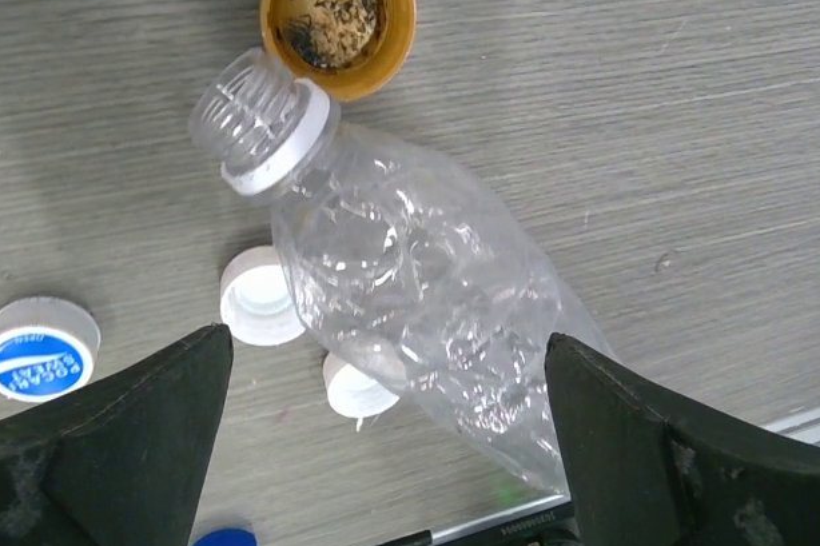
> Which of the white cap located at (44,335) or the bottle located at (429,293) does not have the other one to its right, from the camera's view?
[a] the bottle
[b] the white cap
[a] the bottle
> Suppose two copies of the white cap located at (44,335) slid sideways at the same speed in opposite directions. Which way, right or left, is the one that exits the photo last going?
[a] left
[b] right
[b] right
